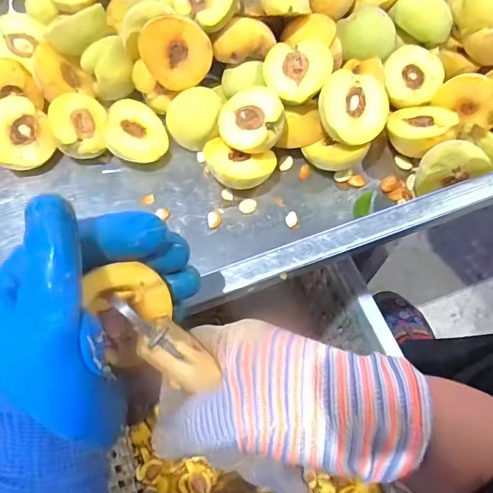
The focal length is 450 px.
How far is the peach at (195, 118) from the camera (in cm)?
42.2
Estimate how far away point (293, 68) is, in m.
0.38
